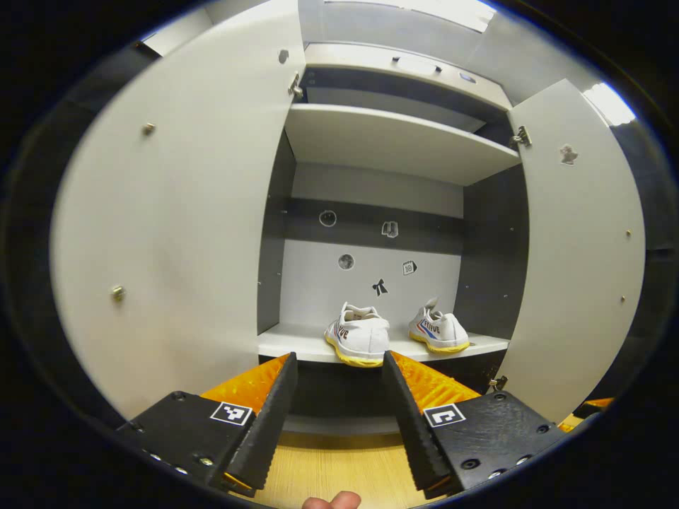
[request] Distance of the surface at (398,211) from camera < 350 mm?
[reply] No.
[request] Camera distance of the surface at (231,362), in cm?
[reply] Approx. 21.9 cm.
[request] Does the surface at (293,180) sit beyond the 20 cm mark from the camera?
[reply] Yes.
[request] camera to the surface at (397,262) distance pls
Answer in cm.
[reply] Approx. 58.9 cm.
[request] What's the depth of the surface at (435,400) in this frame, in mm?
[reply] Approx. 73 mm.
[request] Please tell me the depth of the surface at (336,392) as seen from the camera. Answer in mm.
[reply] Approx. 455 mm.
